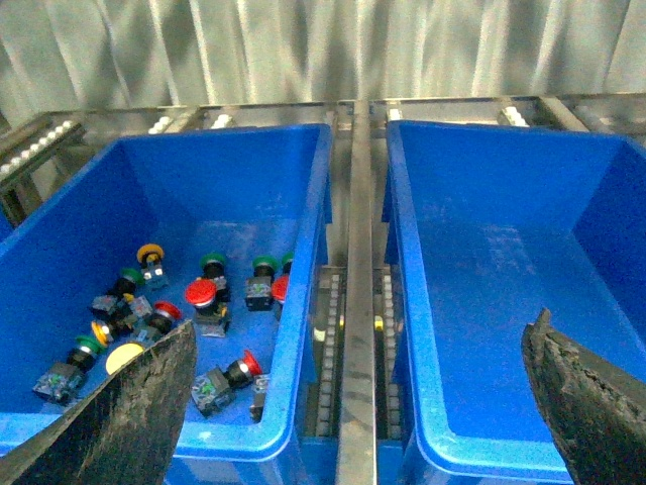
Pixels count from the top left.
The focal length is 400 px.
(1) what's the forward distance to the steel rail at [358, 304] from the fingertips along the gripper's pointing direction
Give it in mm. No need to be exact.
Solution: Close to 335 mm.
(2) I need the approach-axis distance from the fingertips to the button crate at [294, 334]. Give it in mm. No need to be exact.
Solution: The button crate at [294, 334] is 158 mm ahead.
(3) What lateral offset separates the steel rail at [358, 304] from the gripper's fingertips? Give it in mm. No need to be exact.
Solution: My estimate is 36 mm to the right.
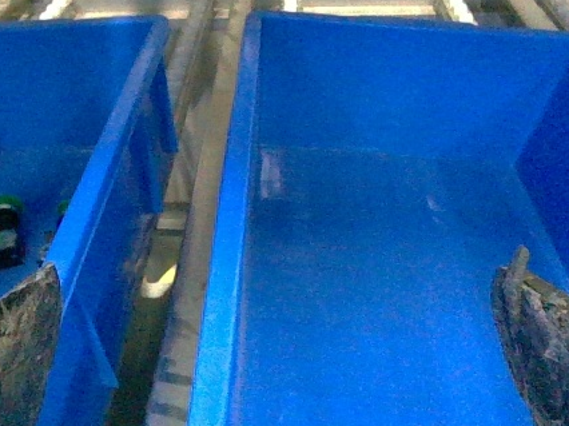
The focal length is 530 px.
(4) what's the forward distance to the deep blue box at [389, 281] from the fingertips along the gripper's pointing direction
Give it in mm. No need to be exact.
Solution: Close to 313 mm.
(5) What lateral offset separates the deep blue box at [389, 281] from the gripper's fingertips? Give it in mm. No need to be exact.
Solution: My estimate is 145 mm to the right.
